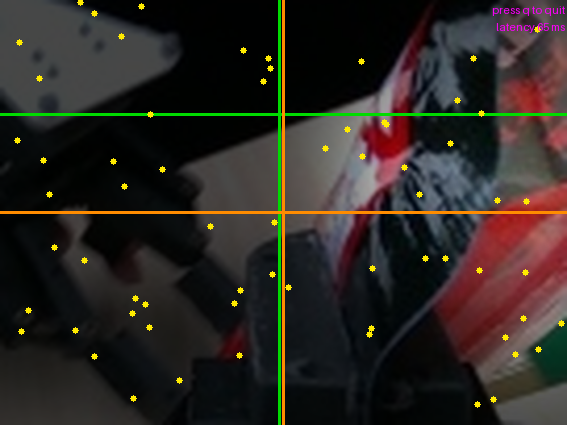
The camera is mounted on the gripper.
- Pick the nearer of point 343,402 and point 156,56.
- Point 343,402.
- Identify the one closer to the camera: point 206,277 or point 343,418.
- Point 343,418.
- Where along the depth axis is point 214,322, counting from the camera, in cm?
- 35.0 cm.
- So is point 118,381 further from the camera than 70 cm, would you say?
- No.
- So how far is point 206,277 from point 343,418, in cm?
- 27.1 cm.
